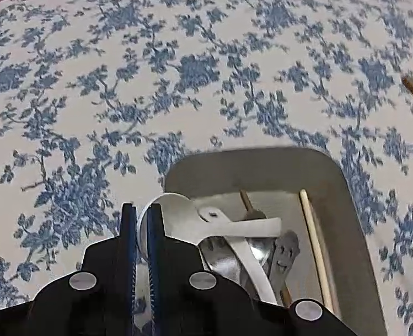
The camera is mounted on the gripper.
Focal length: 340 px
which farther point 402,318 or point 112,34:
Point 112,34
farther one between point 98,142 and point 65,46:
Point 65,46
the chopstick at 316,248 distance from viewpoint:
240 mm
